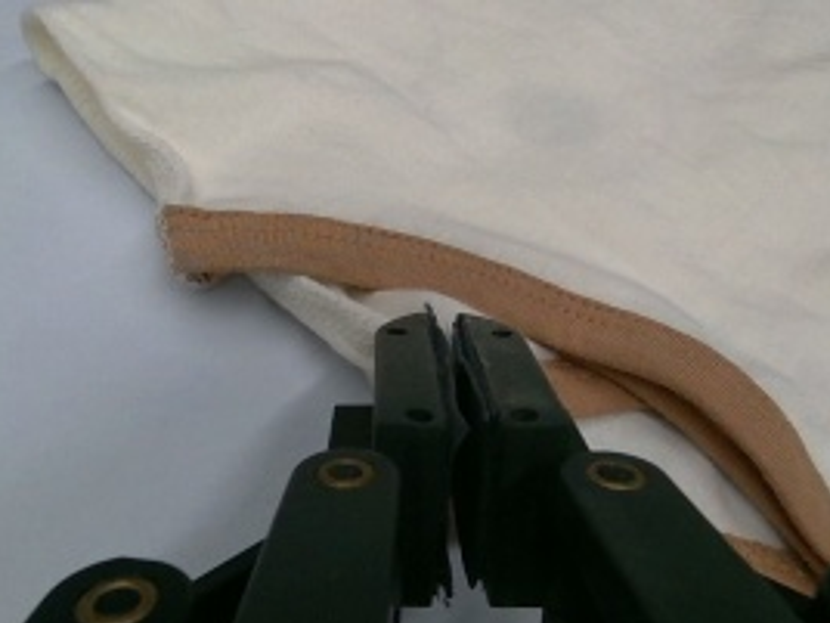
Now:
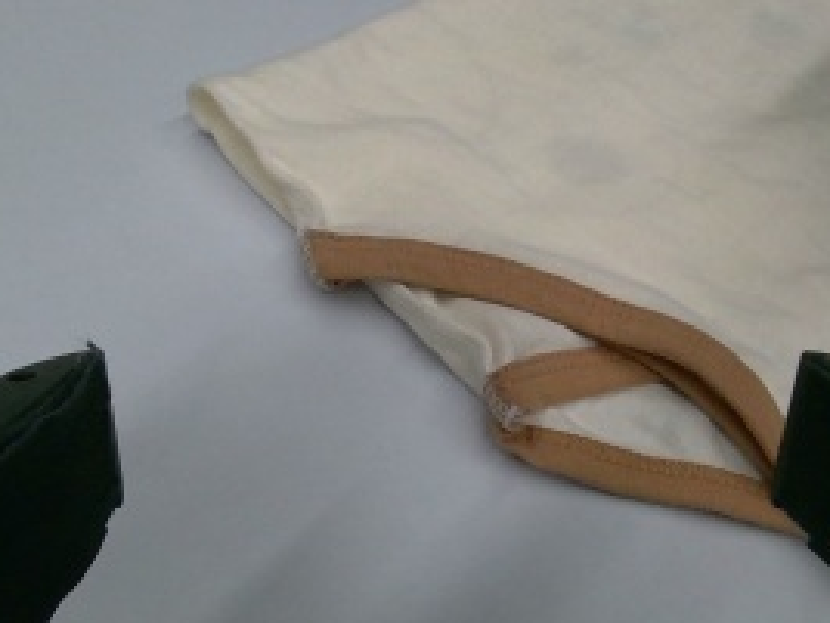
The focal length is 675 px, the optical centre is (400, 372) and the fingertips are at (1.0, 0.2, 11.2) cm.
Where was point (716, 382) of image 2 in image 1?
[719, 411]
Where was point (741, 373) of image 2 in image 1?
[753, 398]
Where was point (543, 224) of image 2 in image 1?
[492, 198]
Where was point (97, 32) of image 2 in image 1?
out of view
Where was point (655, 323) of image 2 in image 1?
[637, 331]
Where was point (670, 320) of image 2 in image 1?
[658, 326]
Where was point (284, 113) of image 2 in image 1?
[147, 51]
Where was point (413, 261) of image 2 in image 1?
[311, 247]
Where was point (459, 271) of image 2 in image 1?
[375, 259]
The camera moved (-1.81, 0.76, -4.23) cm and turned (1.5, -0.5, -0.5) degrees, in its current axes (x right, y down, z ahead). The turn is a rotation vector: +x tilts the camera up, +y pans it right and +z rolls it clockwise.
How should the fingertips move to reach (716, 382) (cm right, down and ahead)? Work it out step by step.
Same point in image 1: (719, 411)
Lens distortion: small
Without the rotation = (719, 411) rotated by (-1.5, 0.5, 0.5) degrees = (726, 432)
Shift in y = 432 - 382 = 50 px
Pixels from centre = 432 - 372 = 60 px
Depth = (focal length * move down - pixels from centre * move ahead) / shift = (675 * 0.76 - 60 * (-4.23)) / 50 = (513 - (-253.8)) / 50 = 766.8 / 50 = 15.3 cm
Right of the camera = (x - centre x) * depth / focal length = (716 - 400) * 15.3 / 675 = 7.2 cm
Down from the camera = (y - centre y) * depth / focal length = (382 - 372) * 15.3 / 675 = 0.2 cm
Offset = (right, down, depth) - fingertips = (7.2, 0.2, 15.3) - (1.0, 0.2, 11.2) = (6.2, 0.0, 4.1) cm
Would closing now pinch that exact spot? no
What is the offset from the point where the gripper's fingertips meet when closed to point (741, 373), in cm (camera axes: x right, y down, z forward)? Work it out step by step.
Same point in image 1: (753, 398)
Lens distortion: small
Without the rotation = (753, 398) rotated by (-1.5, 0.5, 0.5) degrees = (761, 419)
Shift in y = 419 - 373 = 46 px
Pixels from centre = 419 - 372 = 47 px
Depth = (focal length * move down - pixels from centre * move ahead) / shift = (675 * 0.76 - 47 * (-4.23)) / 46 = (513 - (-198.81)) / 46 = 711.81 / 46 = 15.5 cm
Right of the camera = (x - centre x) * depth / focal length = (741 - 400) * 15.5 / 675 = 7.8 cm
Down from the camera = (y - centre y) * depth / focal length = (373 - 372) * 15.5 / 675 = 0.0 cm
Offset = (right, down, depth) - fingertips = (7.8, 0.0, 15.5) - (1.0, 0.2, 11.2) = (6.8, -0.2, 4.3) cm
Would closing now pinch that exact spot? no
